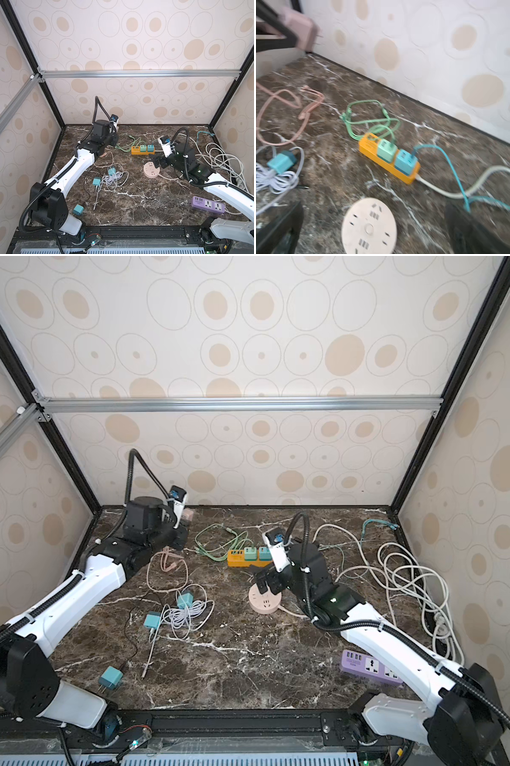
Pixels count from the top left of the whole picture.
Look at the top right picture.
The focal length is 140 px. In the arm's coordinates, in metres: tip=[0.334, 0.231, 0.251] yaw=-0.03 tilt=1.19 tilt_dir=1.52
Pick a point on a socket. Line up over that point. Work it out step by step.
Socket: pixel (370, 228)
Spot straight below the gripper: (366, 241)
Gap right in the image ≈ 0.006 m
Gap up in the image ≈ 0.019 m
Image right, in the arm's axes = (cos(yaw), sin(yaw)) = (cos(-0.03), sin(-0.03)) = (1.000, -0.030)
Image up, in the arm's axes = (-sin(yaw), cos(yaw)) = (0.030, 1.000)
Move = gap right × image right + gap up × image up = 0.006 × (1.000, -0.030) + 0.019 × (0.030, 1.000) = (0.007, 0.019) m
New position = tip + move = (0.334, 0.231) + (0.007, 0.019) = (0.341, 0.250) m
Length of the move = √(0.007² + 0.019²) = 0.02025 m
Already lined up (within 0.02 m)? 0.02025 ≥ 0.02, so no
